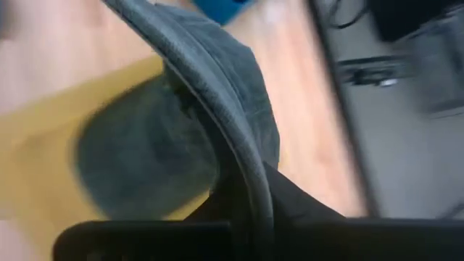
To get my fingers lined up with the yellow bin located at column 43, row 146, which way and how far do I move sideways? Give it in metres.
left by 0.215
Tell me whether the jaws would still fall short of the yellow bin located at column 43, row 146 once pushed 0.2 meters along their axis.
No.
